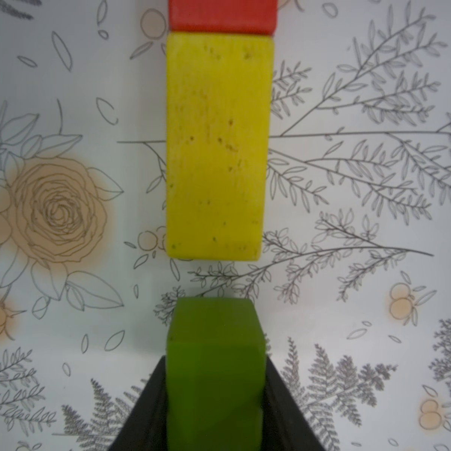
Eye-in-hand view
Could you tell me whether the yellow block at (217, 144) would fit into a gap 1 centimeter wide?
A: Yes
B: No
B
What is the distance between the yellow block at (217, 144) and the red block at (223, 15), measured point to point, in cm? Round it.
3 centimeters.
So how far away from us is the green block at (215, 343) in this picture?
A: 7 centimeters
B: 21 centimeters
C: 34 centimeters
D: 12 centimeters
A
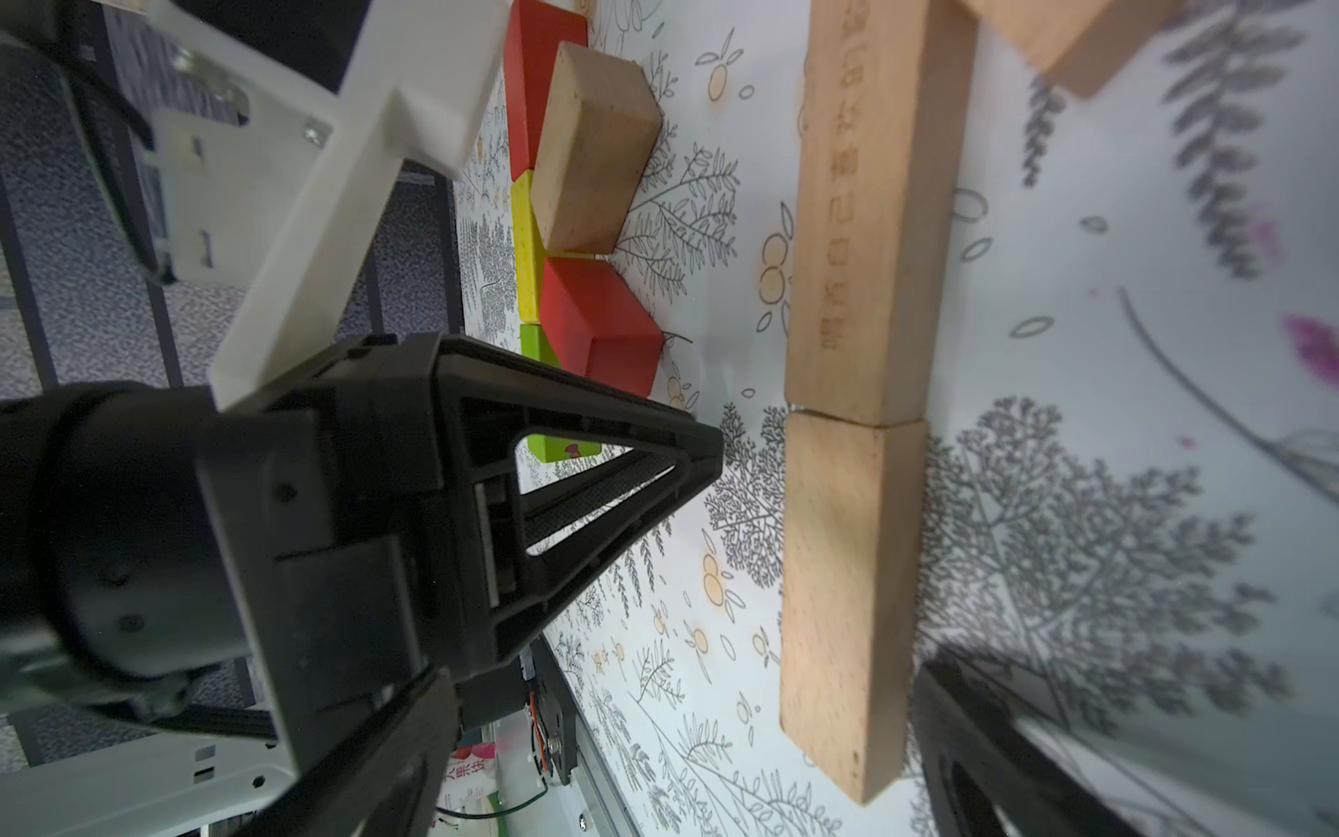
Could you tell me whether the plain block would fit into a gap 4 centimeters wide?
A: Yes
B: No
A
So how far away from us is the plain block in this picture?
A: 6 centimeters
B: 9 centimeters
B
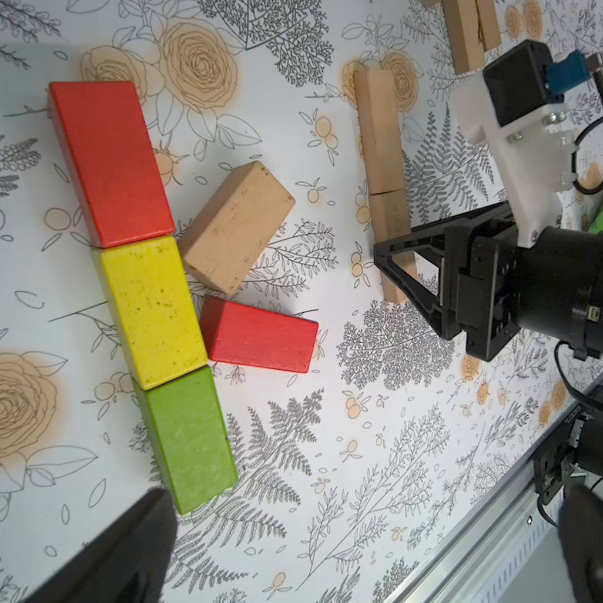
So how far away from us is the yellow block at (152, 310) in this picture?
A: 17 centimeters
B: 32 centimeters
A
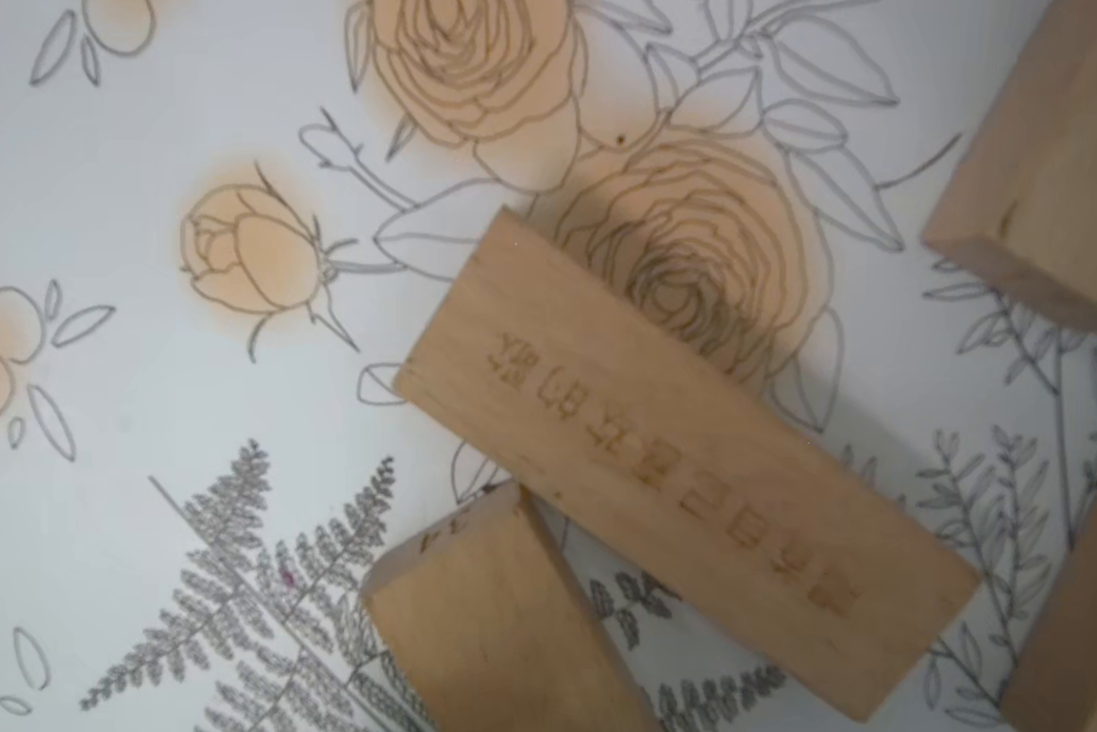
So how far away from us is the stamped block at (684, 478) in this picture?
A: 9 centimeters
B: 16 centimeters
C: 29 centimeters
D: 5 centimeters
A
